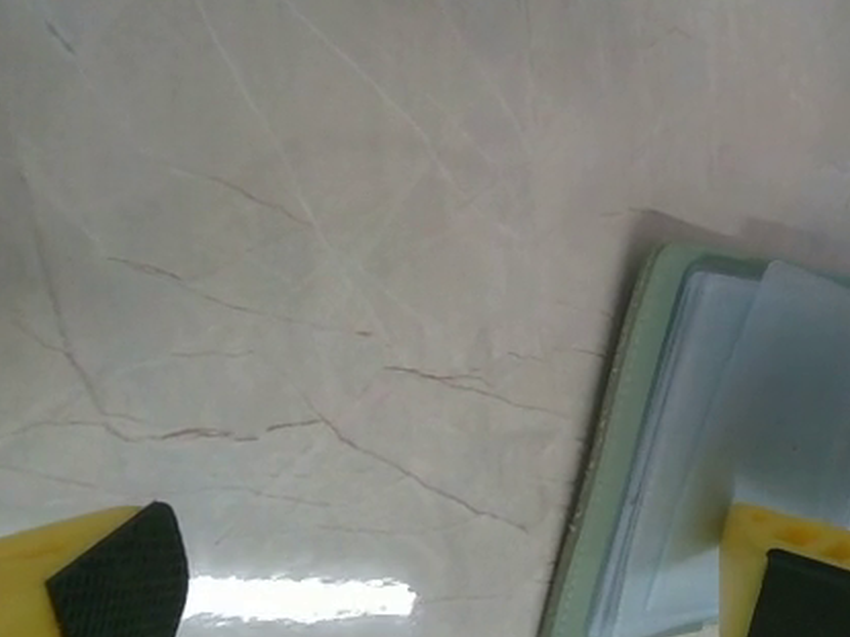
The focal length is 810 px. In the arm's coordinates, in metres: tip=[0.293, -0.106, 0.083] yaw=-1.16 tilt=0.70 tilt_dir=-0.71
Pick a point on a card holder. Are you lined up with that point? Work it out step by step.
Card holder: pixel (703, 429)
Going straight down, the gripper lands at: (308, 394)
Gap right in the image ≈ 0.096 m
Gap up in the image ≈ -0.029 m
Image right, in the arm's axes = (cos(yaw), sin(yaw)) = (cos(-1.16), sin(-1.16)) = (0.399, -0.917)
Image up, in the arm's axes = (-sin(yaw), cos(yaw)) = (0.917, 0.399)
Move = gap right * image right + gap up * image up = 0.096 * (0.399, -0.917) + (-0.029) * (0.917, 0.399) = (0.012, -0.100) m
Target = tip + move = (0.293, -0.106) + (0.012, -0.100) = (0.305, -0.206) m
Distance to move = sqrt(0.012^2 + (-0.100)^2) = 0.101 m
Lined up (within 0.02 m)? 0.101 >= 0.02, so no
